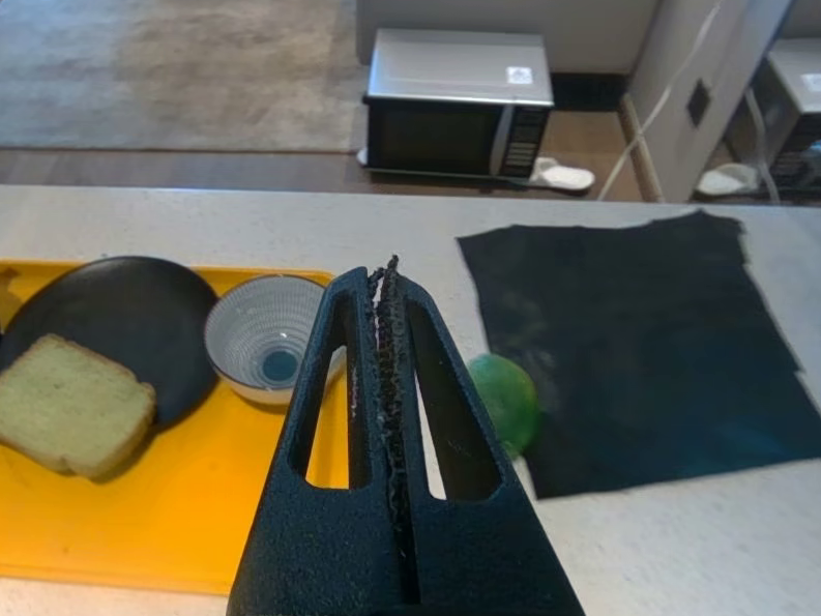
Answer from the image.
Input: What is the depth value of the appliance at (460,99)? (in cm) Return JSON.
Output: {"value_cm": 166.7}
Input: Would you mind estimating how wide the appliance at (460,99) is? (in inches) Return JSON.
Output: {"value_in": 18.3}
